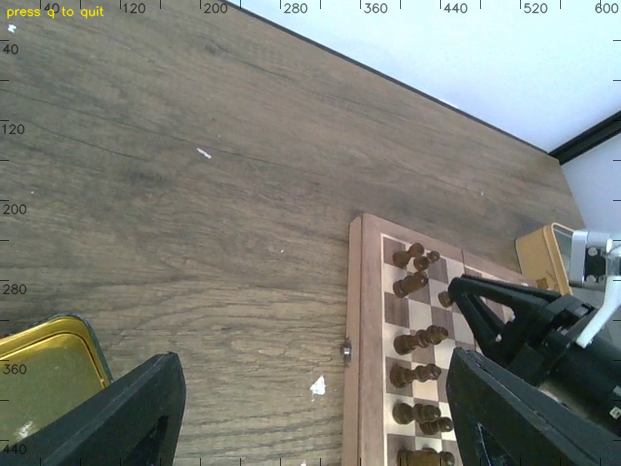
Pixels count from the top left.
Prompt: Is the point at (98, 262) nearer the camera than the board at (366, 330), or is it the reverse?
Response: the point at (98, 262)

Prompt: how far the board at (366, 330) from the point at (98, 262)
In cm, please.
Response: approx. 22.3 cm

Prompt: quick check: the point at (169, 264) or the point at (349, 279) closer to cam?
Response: the point at (169, 264)

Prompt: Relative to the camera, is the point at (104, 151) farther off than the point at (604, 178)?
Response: nope

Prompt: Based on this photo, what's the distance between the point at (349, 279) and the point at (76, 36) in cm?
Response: approx. 34.2 cm

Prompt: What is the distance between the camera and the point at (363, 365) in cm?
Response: approx. 32.1 cm

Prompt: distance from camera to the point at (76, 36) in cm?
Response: approx. 34.6 cm

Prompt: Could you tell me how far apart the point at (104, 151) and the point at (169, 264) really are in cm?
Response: approx. 11.0 cm

